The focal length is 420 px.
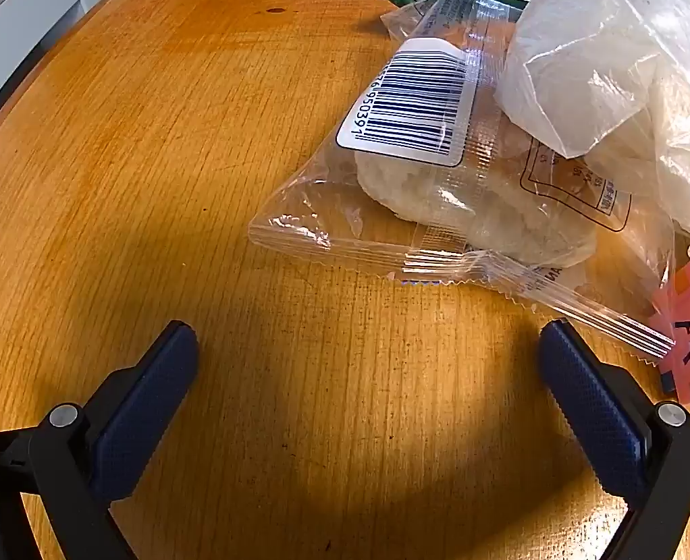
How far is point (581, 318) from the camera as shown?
109mm

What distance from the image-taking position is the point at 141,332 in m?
0.118

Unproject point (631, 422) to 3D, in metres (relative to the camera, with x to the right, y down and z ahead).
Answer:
(0.053, 0.029, 0.062)

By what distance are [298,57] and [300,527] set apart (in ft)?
0.617

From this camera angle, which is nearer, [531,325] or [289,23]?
[531,325]

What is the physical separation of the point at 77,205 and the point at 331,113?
11.1 centimetres

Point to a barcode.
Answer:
[415,100]

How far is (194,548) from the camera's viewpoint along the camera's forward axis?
0.089 m

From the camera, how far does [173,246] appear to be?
13.1 cm

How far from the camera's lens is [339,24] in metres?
0.191

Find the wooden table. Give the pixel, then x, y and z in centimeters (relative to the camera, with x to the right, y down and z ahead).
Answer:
(133, 140), at (-9.2, -5.7, 15.7)

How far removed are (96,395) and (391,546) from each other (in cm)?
7.6

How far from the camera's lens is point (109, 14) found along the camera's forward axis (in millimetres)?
226

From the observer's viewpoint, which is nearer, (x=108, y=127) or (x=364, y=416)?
(x=364, y=416)

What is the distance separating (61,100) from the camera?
0.178 metres

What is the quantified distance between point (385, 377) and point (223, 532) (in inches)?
2.42

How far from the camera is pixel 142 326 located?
119mm

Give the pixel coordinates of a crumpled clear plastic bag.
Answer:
(639, 73)

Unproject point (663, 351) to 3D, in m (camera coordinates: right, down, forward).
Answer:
(0.094, 0.025, 0.097)

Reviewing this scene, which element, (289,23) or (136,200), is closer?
(136,200)
